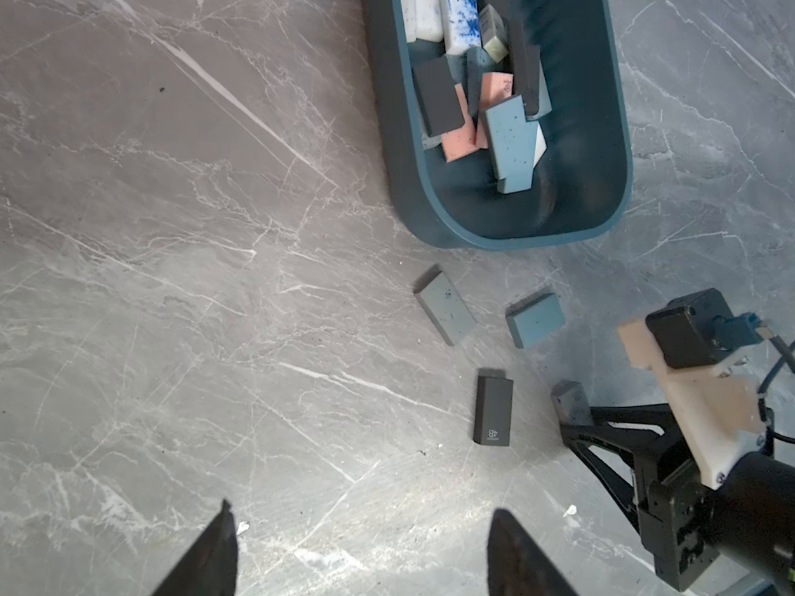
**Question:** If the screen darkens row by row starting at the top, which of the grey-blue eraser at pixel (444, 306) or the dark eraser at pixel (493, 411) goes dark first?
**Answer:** The grey-blue eraser

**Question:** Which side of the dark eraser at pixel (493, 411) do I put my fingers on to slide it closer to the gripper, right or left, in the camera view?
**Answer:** Right

